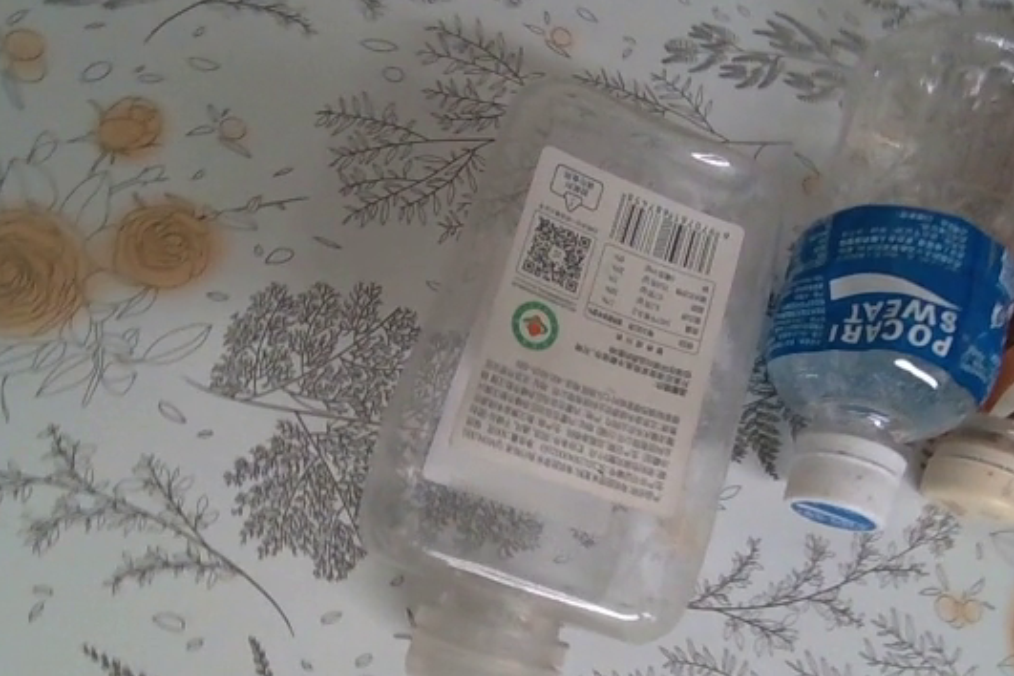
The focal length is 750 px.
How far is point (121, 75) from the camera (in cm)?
22.7
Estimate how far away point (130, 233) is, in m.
0.220
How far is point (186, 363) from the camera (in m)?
0.218
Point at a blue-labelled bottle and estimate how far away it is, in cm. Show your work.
Location: (894, 308)
Opposite edges: (801, 239), (1012, 300)
Apparent span = √((1012 - 801)² + (300 - 239)²) = 220 px
True span ≈ 6.2 cm
Depth = focal length × true span / apparent span = 750 × 6.2 / 220 = 21.1 cm
